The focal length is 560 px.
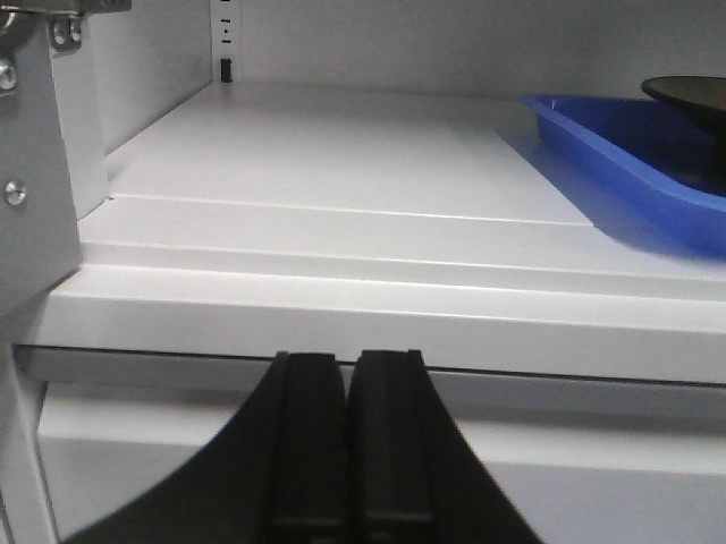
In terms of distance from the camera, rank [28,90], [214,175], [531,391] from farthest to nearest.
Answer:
[214,175] → [531,391] → [28,90]

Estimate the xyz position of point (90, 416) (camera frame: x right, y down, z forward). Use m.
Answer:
(-0.103, 0.067, 0.223)

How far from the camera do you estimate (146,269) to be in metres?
0.210

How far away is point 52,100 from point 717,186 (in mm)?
381

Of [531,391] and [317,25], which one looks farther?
[317,25]

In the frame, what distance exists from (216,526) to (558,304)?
6.47 inches

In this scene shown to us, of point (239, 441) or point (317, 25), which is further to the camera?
point (317, 25)

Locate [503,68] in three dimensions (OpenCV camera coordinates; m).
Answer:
(0.163, -0.190, 0.599)

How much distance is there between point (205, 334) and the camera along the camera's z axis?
19.5cm

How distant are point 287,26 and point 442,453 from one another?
0.561 m

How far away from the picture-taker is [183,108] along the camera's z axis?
0.469m

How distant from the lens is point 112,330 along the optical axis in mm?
194

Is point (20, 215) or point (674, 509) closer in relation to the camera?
point (20, 215)

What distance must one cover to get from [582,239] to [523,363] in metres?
0.085

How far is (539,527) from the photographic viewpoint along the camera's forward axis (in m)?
0.241

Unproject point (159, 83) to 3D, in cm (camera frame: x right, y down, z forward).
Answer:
(-14.2, -12.2, 42.0)

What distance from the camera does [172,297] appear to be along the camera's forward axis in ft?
0.638

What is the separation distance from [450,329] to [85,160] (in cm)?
17.2

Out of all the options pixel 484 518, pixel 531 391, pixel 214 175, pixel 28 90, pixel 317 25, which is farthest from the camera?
pixel 317 25

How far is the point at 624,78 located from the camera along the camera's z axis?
0.605 m

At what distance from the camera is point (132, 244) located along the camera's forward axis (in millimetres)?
217

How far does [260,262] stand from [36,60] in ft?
0.325

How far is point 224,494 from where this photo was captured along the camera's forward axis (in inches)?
2.80
